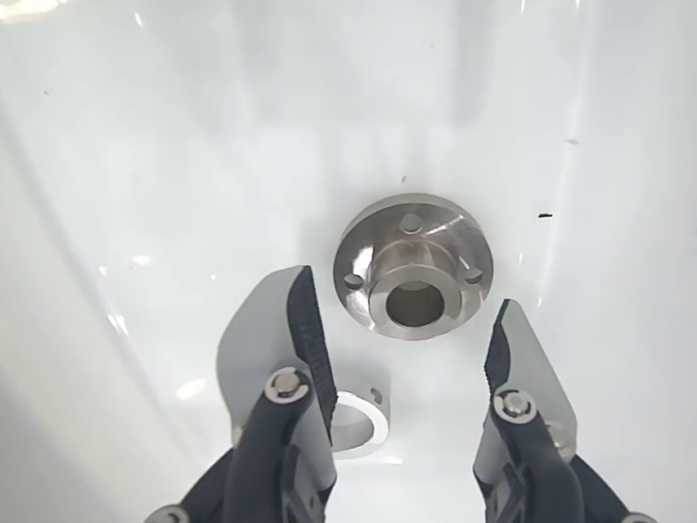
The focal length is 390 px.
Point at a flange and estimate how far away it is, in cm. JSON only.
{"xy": [413, 260], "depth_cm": 11.8}
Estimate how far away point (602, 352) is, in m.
0.172
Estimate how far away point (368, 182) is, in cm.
12.7
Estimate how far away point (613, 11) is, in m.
0.101
